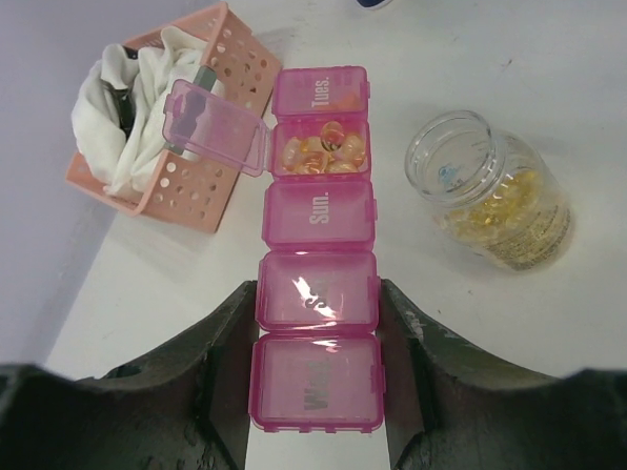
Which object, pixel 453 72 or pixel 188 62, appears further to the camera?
pixel 188 62

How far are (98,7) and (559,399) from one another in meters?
0.679

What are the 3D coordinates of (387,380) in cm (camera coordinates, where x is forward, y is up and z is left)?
(11.7, -4.2, -2.1)

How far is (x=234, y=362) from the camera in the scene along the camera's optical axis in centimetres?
9.9

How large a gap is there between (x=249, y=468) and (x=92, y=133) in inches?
14.00

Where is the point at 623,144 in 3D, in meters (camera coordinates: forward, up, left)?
(0.192, 0.044, -0.150)

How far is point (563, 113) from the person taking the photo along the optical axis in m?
0.216

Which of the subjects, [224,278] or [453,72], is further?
[224,278]

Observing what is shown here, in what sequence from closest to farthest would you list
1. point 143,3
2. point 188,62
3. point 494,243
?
point 494,243 → point 188,62 → point 143,3

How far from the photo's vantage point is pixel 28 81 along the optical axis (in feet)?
1.743

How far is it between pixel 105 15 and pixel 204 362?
0.632 m

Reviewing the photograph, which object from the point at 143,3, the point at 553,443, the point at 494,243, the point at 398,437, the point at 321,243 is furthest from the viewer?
the point at 143,3

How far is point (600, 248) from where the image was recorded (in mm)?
186

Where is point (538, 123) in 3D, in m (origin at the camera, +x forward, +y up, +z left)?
(0.224, 0.062, -0.125)

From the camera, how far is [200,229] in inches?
15.82

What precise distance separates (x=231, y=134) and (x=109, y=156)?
1.120 feet

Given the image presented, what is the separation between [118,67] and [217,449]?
0.471 meters

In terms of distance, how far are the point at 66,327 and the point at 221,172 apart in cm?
39.8

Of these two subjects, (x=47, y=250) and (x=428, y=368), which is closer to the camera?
(x=428, y=368)

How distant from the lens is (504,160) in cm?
14.4

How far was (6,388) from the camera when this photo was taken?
0.034m

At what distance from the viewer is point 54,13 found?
525 millimetres

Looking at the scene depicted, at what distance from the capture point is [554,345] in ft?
0.613
